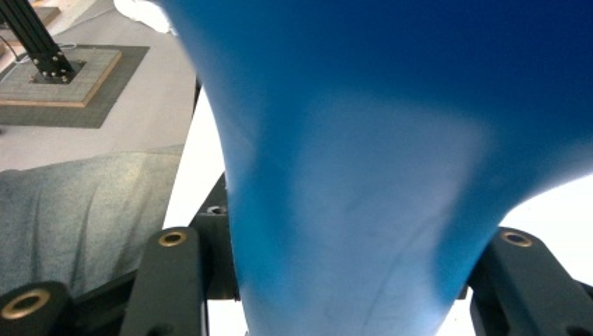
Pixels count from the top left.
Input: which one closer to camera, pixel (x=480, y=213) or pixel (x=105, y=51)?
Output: pixel (x=480, y=213)
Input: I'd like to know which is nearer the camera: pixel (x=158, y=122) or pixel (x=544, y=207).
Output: pixel (x=544, y=207)
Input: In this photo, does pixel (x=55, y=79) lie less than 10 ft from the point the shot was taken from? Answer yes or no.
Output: yes
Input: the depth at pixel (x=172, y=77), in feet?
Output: 4.7 ft
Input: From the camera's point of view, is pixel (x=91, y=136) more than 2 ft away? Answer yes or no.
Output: yes
